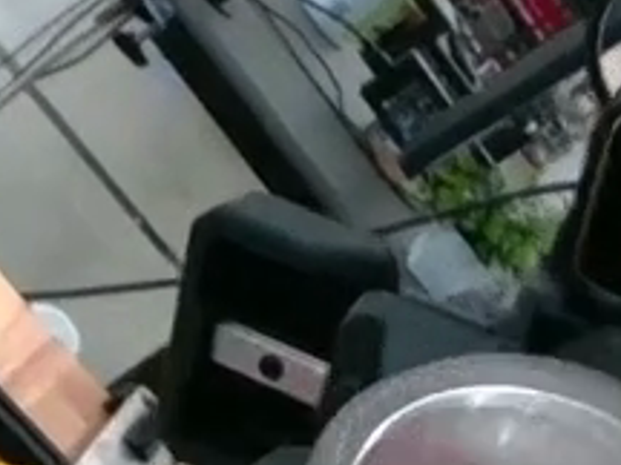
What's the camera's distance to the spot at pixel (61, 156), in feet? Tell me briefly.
About 8.9 ft from the camera.
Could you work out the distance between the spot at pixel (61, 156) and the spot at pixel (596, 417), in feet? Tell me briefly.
I get 8.9 ft.
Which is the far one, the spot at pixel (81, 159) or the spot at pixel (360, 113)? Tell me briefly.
The spot at pixel (81, 159) is the more distant one.
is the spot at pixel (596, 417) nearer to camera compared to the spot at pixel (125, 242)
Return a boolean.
True
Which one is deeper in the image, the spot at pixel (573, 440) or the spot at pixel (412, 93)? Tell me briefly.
The spot at pixel (412, 93) is further away.
